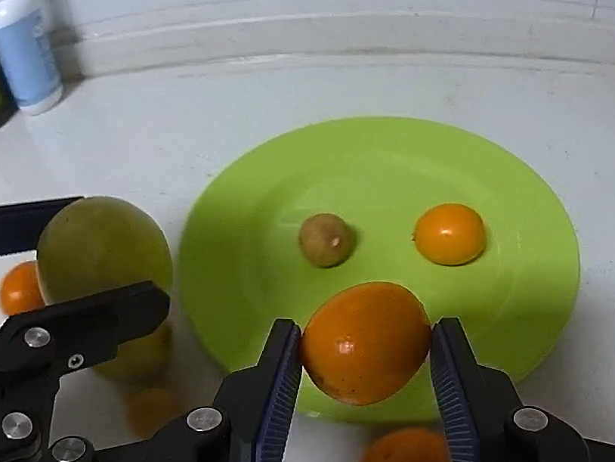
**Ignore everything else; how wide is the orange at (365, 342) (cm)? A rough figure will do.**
3

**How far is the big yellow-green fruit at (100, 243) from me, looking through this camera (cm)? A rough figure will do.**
13

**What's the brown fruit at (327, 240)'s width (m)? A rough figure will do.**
0.03

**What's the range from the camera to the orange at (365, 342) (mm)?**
109

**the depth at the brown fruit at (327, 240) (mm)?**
238

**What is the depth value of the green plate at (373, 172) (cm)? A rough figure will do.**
31

